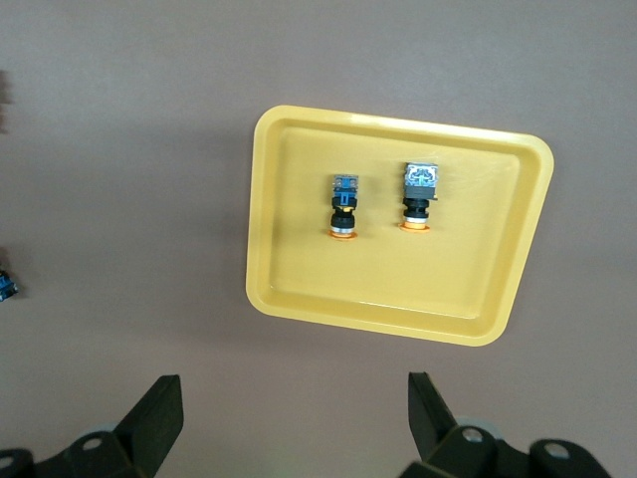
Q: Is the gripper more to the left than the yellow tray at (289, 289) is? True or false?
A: false
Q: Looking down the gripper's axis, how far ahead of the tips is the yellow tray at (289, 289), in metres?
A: 0.356
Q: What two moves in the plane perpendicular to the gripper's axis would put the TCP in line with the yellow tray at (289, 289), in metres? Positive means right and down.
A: [-0.029, 0.048]
